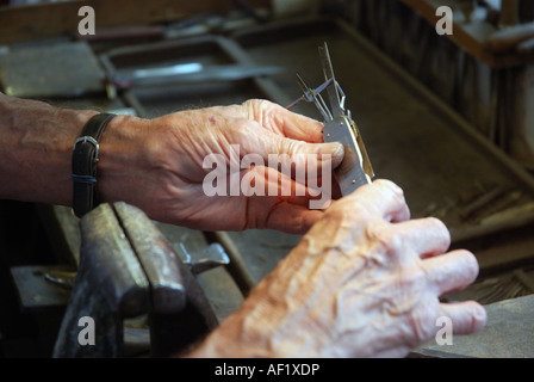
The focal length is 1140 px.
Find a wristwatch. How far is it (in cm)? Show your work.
Location: (87, 164)
Edge pixels: (79, 216), (95, 115)
Apparent span = √((95 − 79)² + (216 − 115)²) = 102 px
Physical span ≈ 6.5 cm
Depth = focal length × physical span ÷ apparent span = 1140 × 6.5 ÷ 102 = 72.6 cm
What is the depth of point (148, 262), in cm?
58.0
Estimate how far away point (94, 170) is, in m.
0.72
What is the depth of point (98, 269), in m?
0.58
